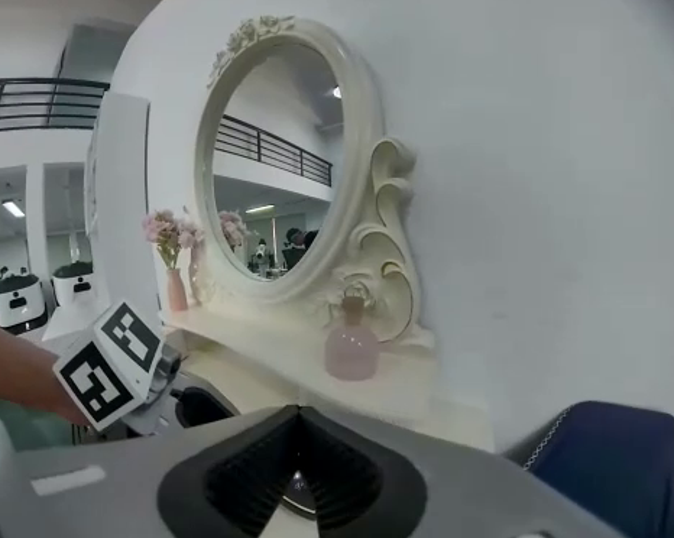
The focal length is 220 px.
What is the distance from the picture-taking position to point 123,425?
91mm

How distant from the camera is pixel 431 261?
0.334m

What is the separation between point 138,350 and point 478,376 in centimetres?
44.5

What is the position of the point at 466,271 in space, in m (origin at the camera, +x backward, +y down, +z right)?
(-0.313, -0.001, 0.193)

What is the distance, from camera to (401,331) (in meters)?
0.321

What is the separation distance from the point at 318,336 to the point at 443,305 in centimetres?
22.2

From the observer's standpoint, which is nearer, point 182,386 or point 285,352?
point 182,386

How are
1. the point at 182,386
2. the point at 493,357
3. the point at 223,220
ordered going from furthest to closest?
the point at 223,220, the point at 493,357, the point at 182,386

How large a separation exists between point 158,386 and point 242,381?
0.929 ft

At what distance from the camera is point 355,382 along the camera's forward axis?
26.1 cm

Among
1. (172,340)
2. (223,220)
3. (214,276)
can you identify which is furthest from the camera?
(223,220)

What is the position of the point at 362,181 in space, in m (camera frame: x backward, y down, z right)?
(-0.321, -0.129, 0.039)

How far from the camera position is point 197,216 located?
53.9 centimetres

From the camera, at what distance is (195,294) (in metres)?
0.597

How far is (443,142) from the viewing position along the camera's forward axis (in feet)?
0.995

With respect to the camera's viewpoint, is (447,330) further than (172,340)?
No

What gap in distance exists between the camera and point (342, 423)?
8.0 cm

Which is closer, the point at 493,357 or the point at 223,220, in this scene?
the point at 493,357

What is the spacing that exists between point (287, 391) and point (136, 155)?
50.08 inches

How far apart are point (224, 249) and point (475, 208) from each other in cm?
56.8

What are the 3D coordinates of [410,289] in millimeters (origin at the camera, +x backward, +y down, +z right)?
(-310, 28, 105)

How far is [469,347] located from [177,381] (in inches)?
15.86

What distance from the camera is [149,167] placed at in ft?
2.617
